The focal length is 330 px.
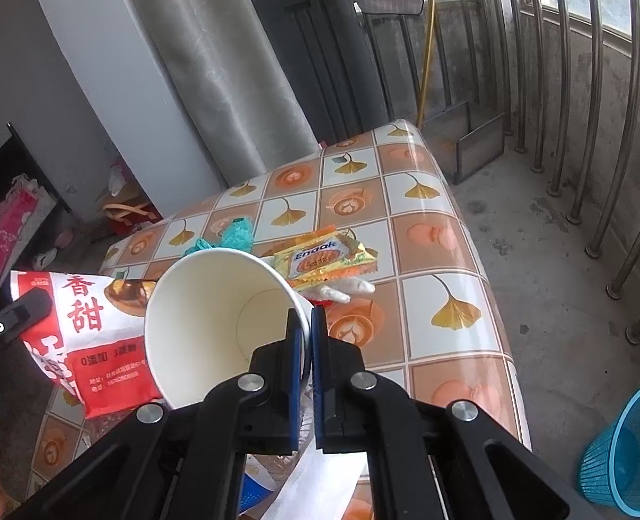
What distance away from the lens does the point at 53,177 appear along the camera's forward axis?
1.612m

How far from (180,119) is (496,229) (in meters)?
1.022

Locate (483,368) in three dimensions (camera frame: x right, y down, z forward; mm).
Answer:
(143, 96, 249)

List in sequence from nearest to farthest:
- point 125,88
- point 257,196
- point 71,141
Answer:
1. point 257,196
2. point 125,88
3. point 71,141

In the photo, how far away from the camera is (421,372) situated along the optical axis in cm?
26.3

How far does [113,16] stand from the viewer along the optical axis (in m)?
0.567

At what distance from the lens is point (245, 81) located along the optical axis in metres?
0.755

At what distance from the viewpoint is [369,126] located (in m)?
0.908

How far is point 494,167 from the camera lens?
3.640 ft

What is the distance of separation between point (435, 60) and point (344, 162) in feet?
3.677

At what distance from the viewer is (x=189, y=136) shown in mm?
872

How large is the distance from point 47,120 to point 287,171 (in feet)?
6.097

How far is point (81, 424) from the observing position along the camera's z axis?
0.306 m

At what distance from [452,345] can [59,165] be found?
230.0 cm

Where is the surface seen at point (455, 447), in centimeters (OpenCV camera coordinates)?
(3.1, 4.2, 6.0)

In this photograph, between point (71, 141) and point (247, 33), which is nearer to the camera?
point (247, 33)

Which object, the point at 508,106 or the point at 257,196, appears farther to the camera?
the point at 508,106

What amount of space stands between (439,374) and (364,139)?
457mm

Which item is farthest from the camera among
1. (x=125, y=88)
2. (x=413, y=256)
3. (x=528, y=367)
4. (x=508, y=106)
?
(x=508, y=106)

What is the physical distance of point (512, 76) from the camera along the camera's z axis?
99.7cm

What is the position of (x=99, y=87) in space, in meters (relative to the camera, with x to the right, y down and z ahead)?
(-0.667, -0.513, 0.722)

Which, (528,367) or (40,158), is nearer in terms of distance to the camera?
(528,367)

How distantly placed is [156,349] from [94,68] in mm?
1009
